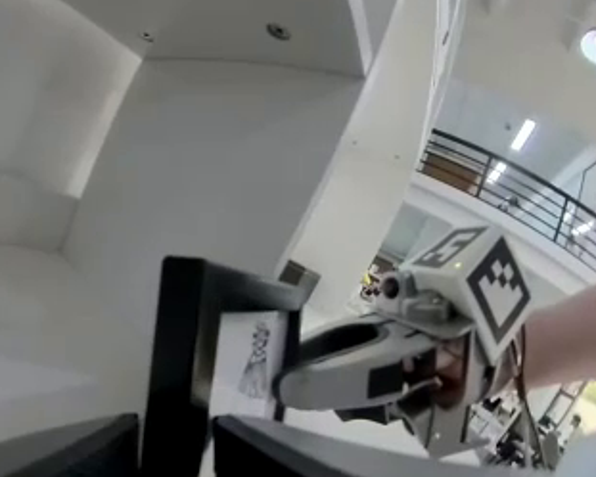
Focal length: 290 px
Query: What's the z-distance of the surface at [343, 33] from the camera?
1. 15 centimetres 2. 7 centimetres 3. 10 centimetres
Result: 1. 15 centimetres
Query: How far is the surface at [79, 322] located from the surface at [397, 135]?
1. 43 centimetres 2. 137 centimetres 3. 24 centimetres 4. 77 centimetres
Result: 4. 77 centimetres
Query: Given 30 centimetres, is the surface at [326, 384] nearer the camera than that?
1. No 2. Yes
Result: 2. Yes
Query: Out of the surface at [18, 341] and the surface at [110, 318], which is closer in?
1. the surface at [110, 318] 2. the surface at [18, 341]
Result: 2. the surface at [18, 341]
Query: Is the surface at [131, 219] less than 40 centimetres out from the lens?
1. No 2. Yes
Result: 2. Yes
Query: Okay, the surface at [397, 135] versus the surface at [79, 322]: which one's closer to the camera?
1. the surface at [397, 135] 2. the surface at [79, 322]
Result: 2. the surface at [79, 322]
